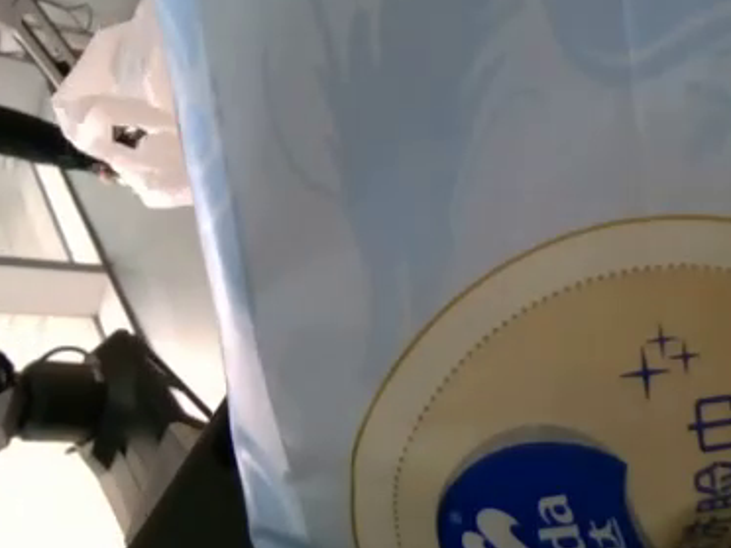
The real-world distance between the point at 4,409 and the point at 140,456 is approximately 13.8 cm.
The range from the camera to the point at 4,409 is 68.3 cm.
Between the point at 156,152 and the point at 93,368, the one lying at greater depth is the point at 93,368.
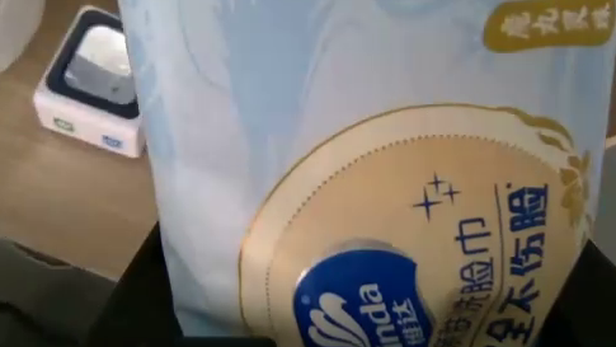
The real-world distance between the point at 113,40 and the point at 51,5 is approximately 12.1 cm.
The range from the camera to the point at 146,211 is 41.9 cm.
